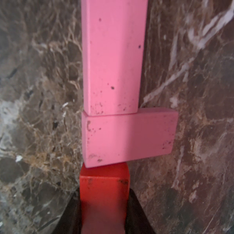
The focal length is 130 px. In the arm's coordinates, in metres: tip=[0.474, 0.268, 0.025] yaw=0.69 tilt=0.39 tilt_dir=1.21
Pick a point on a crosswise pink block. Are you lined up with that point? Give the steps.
Crosswise pink block: pixel (129, 138)
Where the gripper would land: (102, 195)
Error right in the picture ~ 0.014 m
Error up in the picture ~ 0.043 m
Picture right, in the arm's axes = (cos(yaw), sin(yaw)) = (cos(0.69), sin(0.69)) = (0.771, 0.637)
Picture up, in the arm's axes = (-sin(yaw), cos(yaw)) = (-0.637, 0.771)
Move = error right * picture right + error up * picture up = 0.014 * (0.771, 0.637) + 0.043 * (-0.637, 0.771) = (-0.017, 0.042) m
Target = tip + move = (0.474, 0.268) + (-0.017, 0.042) = (0.457, 0.310) m
Distance to move = sqrt((-0.017)**2 + 0.042**2) = 0.045 m
Lined up (within 0.02 m)? 0.045 >= 0.02, so no
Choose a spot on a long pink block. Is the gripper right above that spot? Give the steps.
Long pink block: pixel (115, 56)
Where the gripper would land: (102, 195)
Error right in the picture ~ 0.003 m
Error up in the picture ~ 0.085 m
Picture right, in the arm's axes = (cos(yaw), sin(yaw)) = (cos(0.69), sin(0.69)) = (0.771, 0.637)
Picture up, in the arm's axes = (-sin(yaw), cos(yaw)) = (-0.637, 0.771)
Move = error right * picture right + error up * picture up = 0.003 * (0.771, 0.637) + 0.085 * (-0.637, 0.771) = (-0.052, 0.067) m
Target = tip + move = (0.474, 0.268) + (-0.052, 0.067) = (0.422, 0.335) m
Distance to move = sqrt((-0.052)**2 + 0.067**2) = 0.085 m
Lined up (within 0.02 m)? 0.085 >= 0.02, so no
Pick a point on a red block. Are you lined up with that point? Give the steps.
Red block: pixel (104, 182)
Where the gripper would land: (102, 195)
Error right in the picture ~ -0.004 m
Error up in the picture ~ 0.022 m
Picture right, in the arm's axes = (cos(yaw), sin(yaw)) = (cos(0.69), sin(0.69)) = (0.771, 0.637)
Picture up, in the arm's axes = (-sin(yaw), cos(yaw)) = (-0.637, 0.771)
Move = error right * picture right + error up * picture up = -0.004 * (0.771, 0.637) + 0.022 * (-0.637, 0.771) = (-0.017, 0.014) m
Target = tip + move = (0.474, 0.268) + (-0.017, 0.014) = (0.457, 0.282) m
Distance to move = sqrt((-0.017)**2 + 0.014**2) = 0.022 m
Lined up (within 0.02 m)? 0.022 >= 0.02, so no
